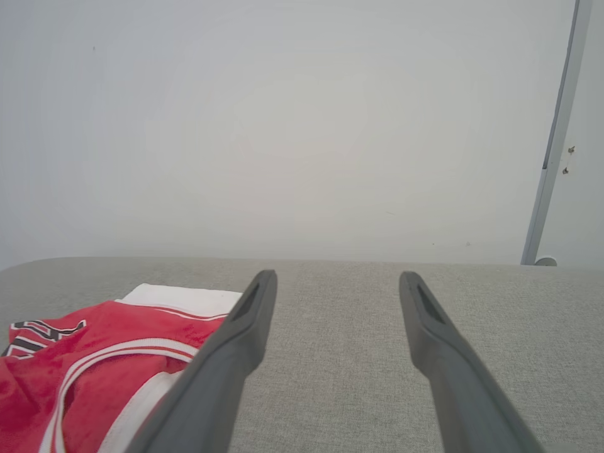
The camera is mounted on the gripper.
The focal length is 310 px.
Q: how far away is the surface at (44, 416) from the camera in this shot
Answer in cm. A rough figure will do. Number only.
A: 20
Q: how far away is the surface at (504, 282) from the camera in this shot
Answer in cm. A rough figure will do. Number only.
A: 36
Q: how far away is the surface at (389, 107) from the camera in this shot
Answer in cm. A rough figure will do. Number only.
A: 51
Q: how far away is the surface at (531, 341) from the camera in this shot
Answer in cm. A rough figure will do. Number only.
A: 27
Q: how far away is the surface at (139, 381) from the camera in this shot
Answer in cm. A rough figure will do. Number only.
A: 21
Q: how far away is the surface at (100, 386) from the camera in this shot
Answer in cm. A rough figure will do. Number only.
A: 21
